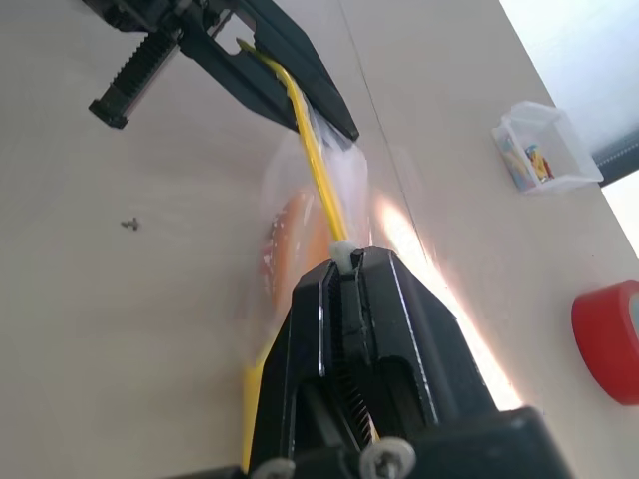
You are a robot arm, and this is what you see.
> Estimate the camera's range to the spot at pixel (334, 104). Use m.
In this image, the depth of the spot at pixel (334, 104) is roughly 0.152 m.
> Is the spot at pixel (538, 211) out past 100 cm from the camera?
No.
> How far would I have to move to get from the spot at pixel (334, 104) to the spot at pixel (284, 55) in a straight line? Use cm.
The estimated distance from the spot at pixel (284, 55) to the spot at pixel (334, 104) is 2.8 cm.
